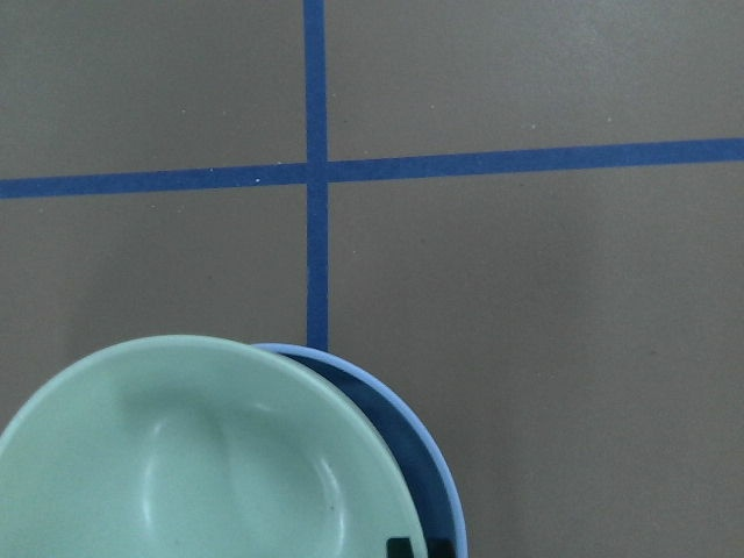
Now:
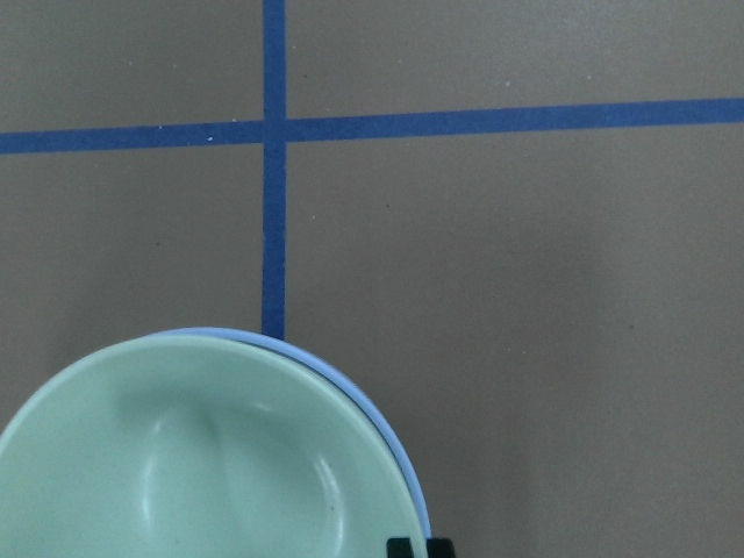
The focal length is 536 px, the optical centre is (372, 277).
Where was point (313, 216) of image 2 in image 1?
[353, 251]
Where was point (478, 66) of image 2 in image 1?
[505, 110]
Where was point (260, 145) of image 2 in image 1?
[304, 186]
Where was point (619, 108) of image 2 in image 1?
[638, 148]
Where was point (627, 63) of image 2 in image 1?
[645, 106]
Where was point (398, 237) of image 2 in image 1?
[433, 270]
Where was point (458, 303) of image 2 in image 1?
[491, 331]
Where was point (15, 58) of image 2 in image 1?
[75, 107]
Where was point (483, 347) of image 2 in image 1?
[514, 372]
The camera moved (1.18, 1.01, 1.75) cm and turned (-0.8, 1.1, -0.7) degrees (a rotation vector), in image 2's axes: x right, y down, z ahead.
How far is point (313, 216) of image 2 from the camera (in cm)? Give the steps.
Match in image 1: (353, 251)
Lens distortion: small
Without the rotation = (353, 251) rotated by (0.8, -1.1, 0.7) degrees = (343, 243)
Shift in x = 343 - 313 = 30 px
Pixels from centre = 343 - 372 = -29 px
Depth = (focal length · move right - pixels from centre · move ahead) / shift = (536 · 1.18 - (-29) · 1.75) / 30 = (632.48 - (-50.75)) / 30 = 683.23 / 30 = 22.8 cm
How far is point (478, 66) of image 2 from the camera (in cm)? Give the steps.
Match in image 1: (505, 110)
Lens distortion: small
Without the rotation = (505, 110) rotated by (0.8, -1.1, 0.7) degrees = (497, 104)
Shift in y = 104 - 66 = 38 px
Pixels from centre = 104 - 277 = -173 px
Depth = (focal length · move down - pixels from centre · move ahead) / shift = (536 · 1.01 - (-173) · 1.75) / 38 = (541.36 - (-302.75)) / 38 = 844.11 / 38 = 22.2 cm
